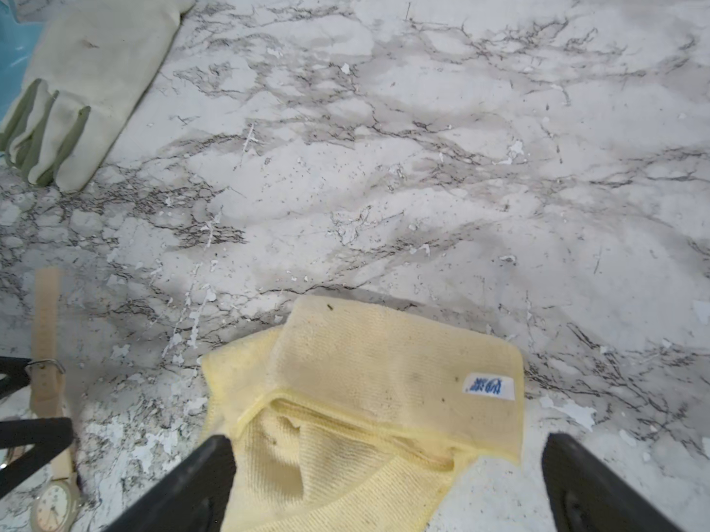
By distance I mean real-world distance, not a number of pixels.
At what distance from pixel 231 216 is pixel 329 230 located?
8.9 cm

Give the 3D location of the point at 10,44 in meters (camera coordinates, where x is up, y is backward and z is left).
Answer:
(0.237, -0.407, 0.394)

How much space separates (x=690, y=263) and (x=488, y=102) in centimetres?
18.7

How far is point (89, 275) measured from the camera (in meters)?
0.299

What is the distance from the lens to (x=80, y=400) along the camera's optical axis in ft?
0.859

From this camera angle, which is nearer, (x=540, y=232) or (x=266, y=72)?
(x=540, y=232)

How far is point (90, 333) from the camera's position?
0.918ft

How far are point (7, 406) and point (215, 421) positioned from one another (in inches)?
7.16

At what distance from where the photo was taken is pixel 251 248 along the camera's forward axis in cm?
27.7

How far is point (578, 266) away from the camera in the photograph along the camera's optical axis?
8.69 inches

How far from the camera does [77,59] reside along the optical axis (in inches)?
13.87

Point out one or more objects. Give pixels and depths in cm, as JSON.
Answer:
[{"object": "crumpled yellow cloth", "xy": [364, 408], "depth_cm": 18.3}]

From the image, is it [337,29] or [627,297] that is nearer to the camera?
[627,297]

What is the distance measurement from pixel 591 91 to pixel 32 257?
0.510 m

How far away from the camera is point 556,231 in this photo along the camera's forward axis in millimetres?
232

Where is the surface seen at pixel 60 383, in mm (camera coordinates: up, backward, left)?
(-77, -243, 206)

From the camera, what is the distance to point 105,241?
1.010ft

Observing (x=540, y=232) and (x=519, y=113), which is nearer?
(x=540, y=232)
